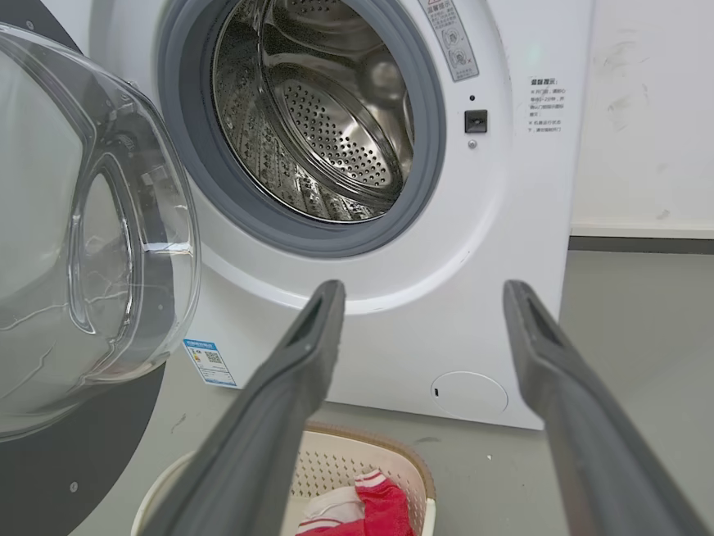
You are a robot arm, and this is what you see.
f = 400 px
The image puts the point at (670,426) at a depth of 56.1 cm.
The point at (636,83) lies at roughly 76.0 cm from the camera.
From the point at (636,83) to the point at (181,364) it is 111.9 cm.
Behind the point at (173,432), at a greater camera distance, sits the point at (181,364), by 14.7 cm.
